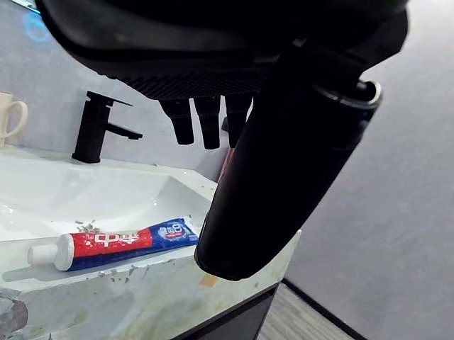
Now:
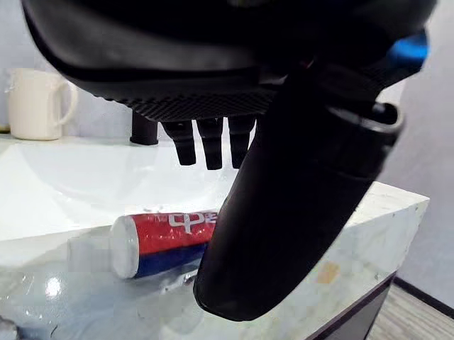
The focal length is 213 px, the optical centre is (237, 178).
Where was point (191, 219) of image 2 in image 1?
[109, 238]
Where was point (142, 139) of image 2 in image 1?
[84, 156]
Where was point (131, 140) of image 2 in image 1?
[73, 156]
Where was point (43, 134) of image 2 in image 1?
out of view
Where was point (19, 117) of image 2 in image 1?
out of view
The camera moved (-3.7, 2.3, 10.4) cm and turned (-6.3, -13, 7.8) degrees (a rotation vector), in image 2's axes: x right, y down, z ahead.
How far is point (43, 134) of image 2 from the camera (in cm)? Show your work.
Same point in image 1: out of view, so can't triangulate
Depth ≈ 39.2 cm
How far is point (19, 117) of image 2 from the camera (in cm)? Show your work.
Same point in image 1: out of view, so can't triangulate
Depth ≈ 38.3 cm
